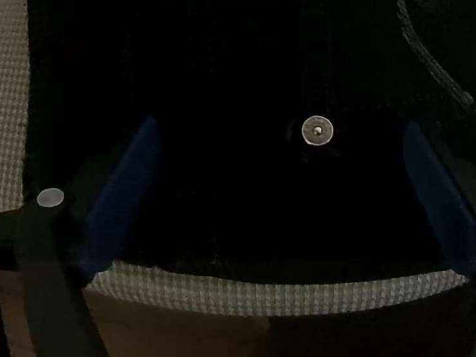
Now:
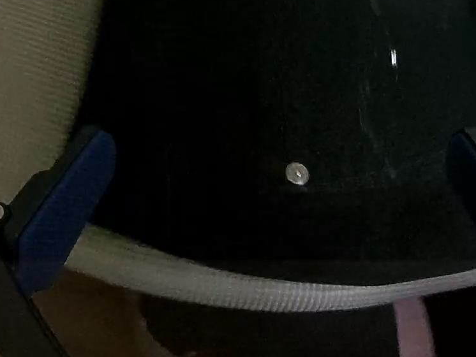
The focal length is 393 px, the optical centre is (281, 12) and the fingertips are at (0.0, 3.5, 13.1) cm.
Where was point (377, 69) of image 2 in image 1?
out of view
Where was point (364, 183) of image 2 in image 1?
[428, 123]
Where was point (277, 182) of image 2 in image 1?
[297, 147]
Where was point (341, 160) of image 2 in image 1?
[381, 98]
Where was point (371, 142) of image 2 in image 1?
[426, 64]
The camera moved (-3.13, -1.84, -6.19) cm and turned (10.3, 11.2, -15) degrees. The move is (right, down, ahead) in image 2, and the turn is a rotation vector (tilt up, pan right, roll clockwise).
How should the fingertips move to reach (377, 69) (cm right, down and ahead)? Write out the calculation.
Match in image 1: out of view, so can't triangulate
Estimated depth ~ 22.1 cm
Right of the camera = (x - centre x) * depth / focal length = (377 - 281) * 22.1 / 393 = 5.4 cm
Down from the camera = (y - centre y) * depth / focal length = (69 - 12) * 22.1 / 393 = 3.2 cm
Offset = (right, down, depth) - fingertips = (5.4, 3.2, 22.1) - (0.0, 3.5, 13.1) = (5.4, -0.3, 9.0) cm
Would the fingertips close on that exact spot? no
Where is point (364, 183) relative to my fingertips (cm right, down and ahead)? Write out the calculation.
Match in image 1: (428, 123)
Lens distortion: large, but it has little effect on this depth
Without the rotation = (428, 123) rotated by (-10.3, -11.2, 15) degrees = (310, 223)
Parallax in x = 310 - 364 = -54 px
Pixels from centre = 310 - 281 = 29 px
Depth = (focal length * move right - pixels from centre * move ahead) / parallax = (393 * (-3.13) - 29 * (-6.19)) / (-54) = (-1230.09 - (-179.51)) / (-54) = -1050.58 / (-54) = 19.5 cm
Right of the camera ~ 4.5 cm
Down from the camera ~ 9.2 cm
Offset = (right, down, depth) - fingertips = (4.5, 9.2, 19.5) - (0.0, 3.5, 13.1) = (4.5, 5.7, 6.4) cm
Would the fingertips close on that exact spot? no
